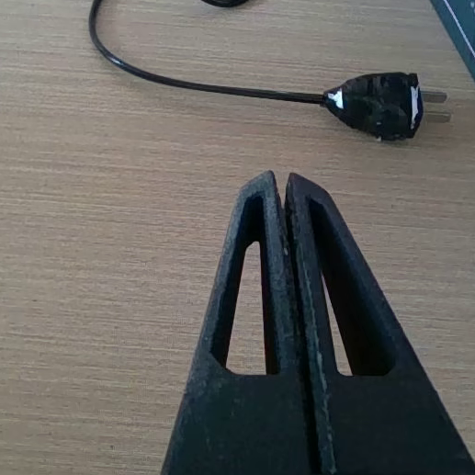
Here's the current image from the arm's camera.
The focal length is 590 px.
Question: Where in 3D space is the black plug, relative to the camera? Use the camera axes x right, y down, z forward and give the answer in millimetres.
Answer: (66, -50, 264)

